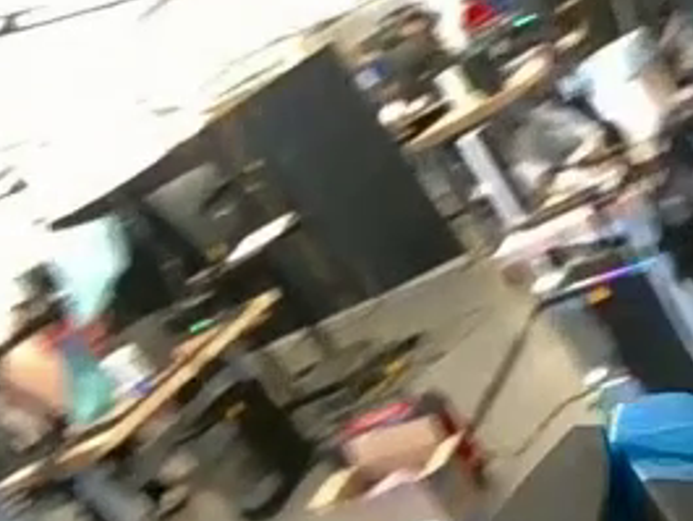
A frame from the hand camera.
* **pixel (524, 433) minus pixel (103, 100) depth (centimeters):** -141
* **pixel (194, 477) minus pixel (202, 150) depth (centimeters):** -68
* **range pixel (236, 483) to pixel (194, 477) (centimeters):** 23
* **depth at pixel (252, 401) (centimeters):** 431
